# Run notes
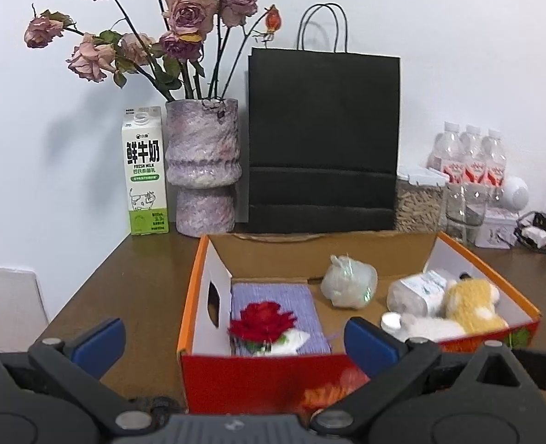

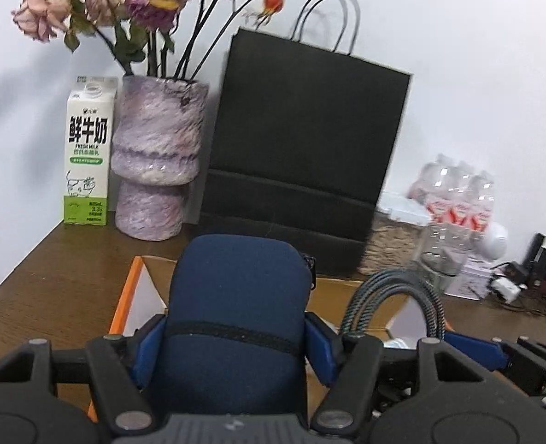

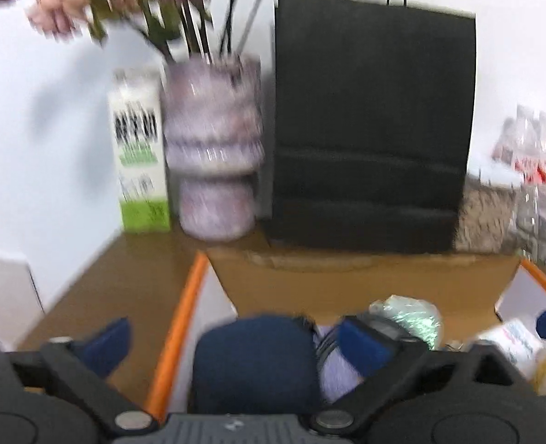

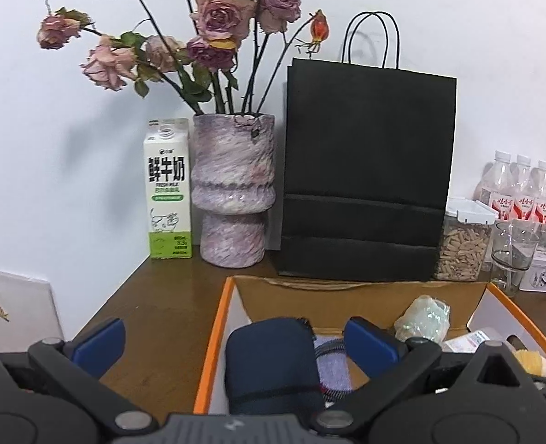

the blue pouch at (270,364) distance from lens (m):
0.243
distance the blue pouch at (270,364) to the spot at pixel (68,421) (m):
0.209
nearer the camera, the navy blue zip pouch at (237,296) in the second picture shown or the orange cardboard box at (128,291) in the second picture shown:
navy blue zip pouch
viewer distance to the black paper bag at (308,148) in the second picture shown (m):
0.474
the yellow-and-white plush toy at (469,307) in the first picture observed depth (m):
0.293
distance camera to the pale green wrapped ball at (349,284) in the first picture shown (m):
0.373
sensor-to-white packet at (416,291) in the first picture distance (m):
0.356
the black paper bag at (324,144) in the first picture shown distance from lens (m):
0.562
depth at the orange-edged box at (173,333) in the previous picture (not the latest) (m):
0.196
